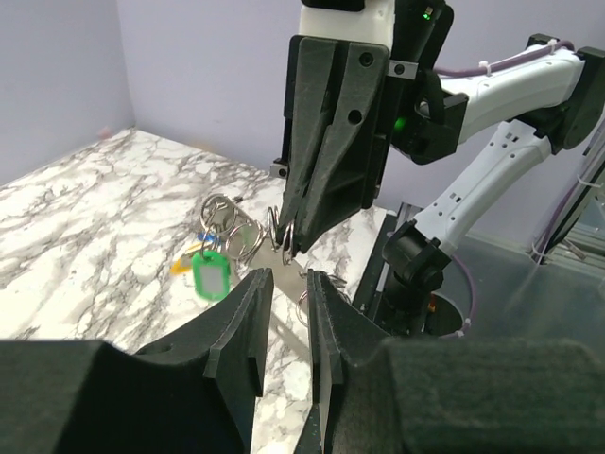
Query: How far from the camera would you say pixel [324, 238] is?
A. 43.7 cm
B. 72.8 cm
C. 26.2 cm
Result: B
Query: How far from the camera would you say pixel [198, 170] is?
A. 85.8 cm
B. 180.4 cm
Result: A
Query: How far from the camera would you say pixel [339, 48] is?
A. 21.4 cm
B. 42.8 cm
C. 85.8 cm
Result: A
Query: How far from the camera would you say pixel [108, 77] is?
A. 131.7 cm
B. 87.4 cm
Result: B
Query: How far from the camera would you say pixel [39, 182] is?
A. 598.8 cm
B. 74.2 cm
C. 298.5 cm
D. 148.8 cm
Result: B
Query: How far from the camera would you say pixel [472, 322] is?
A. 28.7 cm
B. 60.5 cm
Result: B
